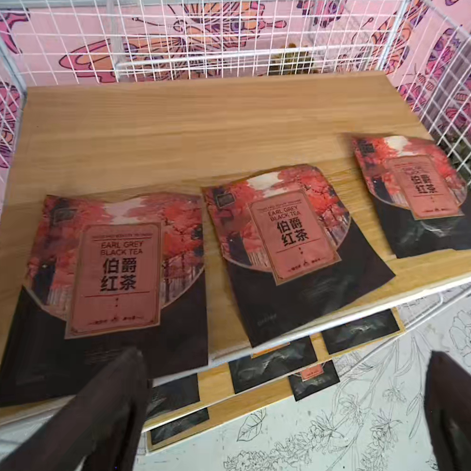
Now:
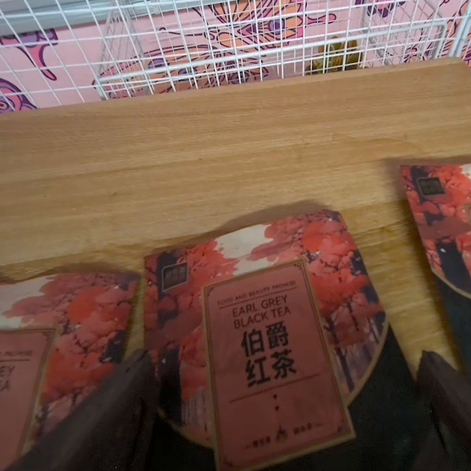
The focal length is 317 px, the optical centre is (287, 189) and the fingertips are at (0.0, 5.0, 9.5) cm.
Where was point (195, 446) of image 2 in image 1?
[261, 272]
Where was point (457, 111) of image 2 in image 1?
[380, 106]
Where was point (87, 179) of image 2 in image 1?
[143, 138]
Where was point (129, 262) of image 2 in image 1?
[191, 190]
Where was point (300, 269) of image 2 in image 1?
[302, 193]
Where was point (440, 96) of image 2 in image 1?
[370, 96]
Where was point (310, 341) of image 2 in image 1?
[313, 225]
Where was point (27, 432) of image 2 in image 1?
[160, 273]
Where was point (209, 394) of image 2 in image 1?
[264, 250]
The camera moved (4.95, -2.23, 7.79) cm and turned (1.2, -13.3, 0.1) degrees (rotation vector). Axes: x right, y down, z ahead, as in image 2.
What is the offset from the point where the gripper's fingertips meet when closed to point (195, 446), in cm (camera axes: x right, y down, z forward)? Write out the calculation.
Same point in image 1: (261, 272)
Lens distortion: small
With the camera's turn undone = (261, 272) rotated by (-1.2, 13.3, -0.1) degrees = (335, 280)
Parallax in y = 280 − 446 = -166 px
Pixels from centre = 280 − 189 = 91 px
Depth = (focal length × move down − pixels from centre × move ahead) / parallax = (317 × (-2.23) − 91 × 7.79) / (-166) = (-706.91 − 708.89) / (-166) = -1415.8 / (-166) = 8.5 cm
Right of the camera ≈ -2.5 cm
Down from the camera ≈ 6.5 cm
Offset = (right, down, depth) − fingertips = (-2.5, 6.5, 8.5) − (0.0, 5.0, 9.5) = (-2.5, 1.5, -1.0) cm
Would closing now pinch that exact spot? maybe
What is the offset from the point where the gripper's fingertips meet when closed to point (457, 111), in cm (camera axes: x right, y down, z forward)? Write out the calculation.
Same point in image 1: (380, 106)
Lens distortion: small
With the camera's turn undone = (380, 106) rotated by (-1.2, 13.3, -0.1) degrees = (466, 105)
Parallax in x = 466 − 457 = 9 px, too small to triangulate
Depth by eye ≈ 17.5 cm
Right of the camera ≈ 9.4 cm
Down from the camera ≈ -4.0 cm
Offset = (right, down, depth) − fingertips = (9.4, -4.0, 17.5) − (0.0, 5.0, 9.5) = (9.4, -9.0, 8.0) cm
Would closing now pinch that exact spot? no
